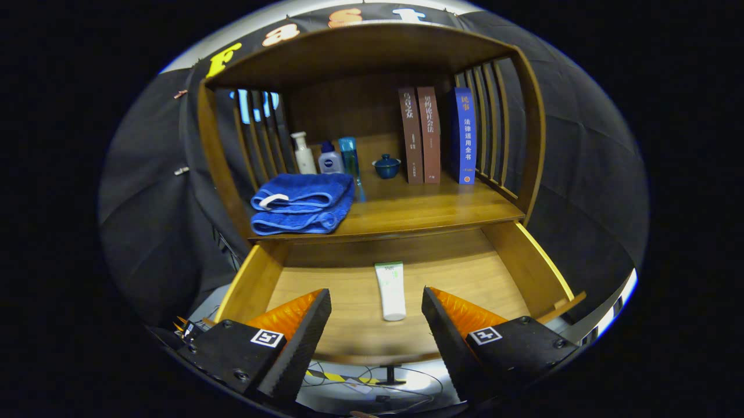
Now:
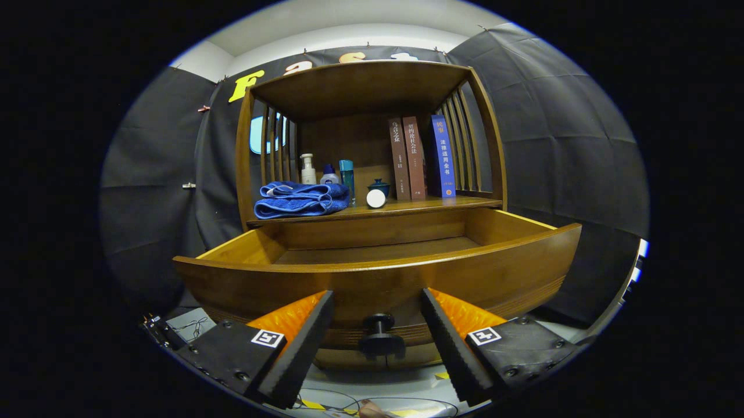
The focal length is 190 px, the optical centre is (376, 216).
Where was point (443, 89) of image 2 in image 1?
[470, 57]
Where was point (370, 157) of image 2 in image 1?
[375, 125]
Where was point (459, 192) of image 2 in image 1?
[479, 178]
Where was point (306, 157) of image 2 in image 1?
[298, 136]
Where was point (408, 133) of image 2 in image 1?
[424, 108]
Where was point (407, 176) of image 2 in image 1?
[421, 158]
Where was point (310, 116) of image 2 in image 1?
[297, 82]
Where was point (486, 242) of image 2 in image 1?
[497, 247]
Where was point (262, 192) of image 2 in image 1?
[254, 204]
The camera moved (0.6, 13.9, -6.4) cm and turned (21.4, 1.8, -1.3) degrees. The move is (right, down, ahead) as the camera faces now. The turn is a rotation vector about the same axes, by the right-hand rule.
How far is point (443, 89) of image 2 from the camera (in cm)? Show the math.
Same point in image 1: (470, 57)
Lens distortion: too large to triangulate
Estimated depth ≈ 40.3 cm
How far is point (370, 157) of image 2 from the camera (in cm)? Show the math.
Same point in image 1: (375, 125)
Lens distortion: too large to triangulate
Estimated depth ≈ 64.3 cm
